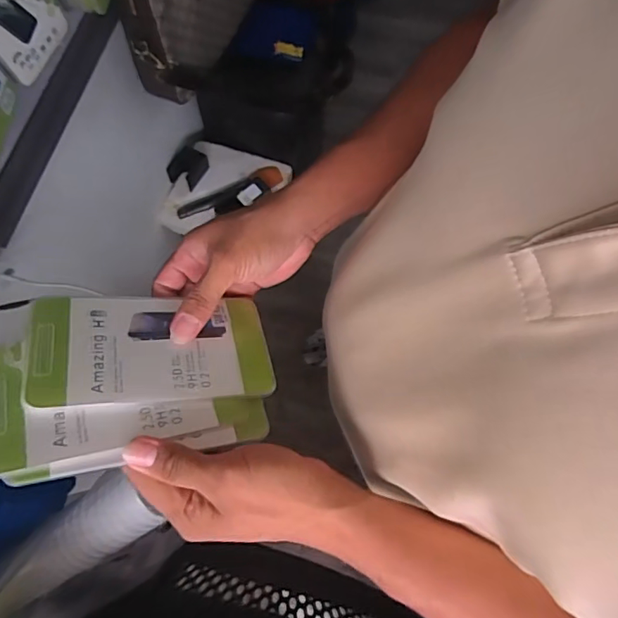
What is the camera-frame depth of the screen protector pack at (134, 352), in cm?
36.7
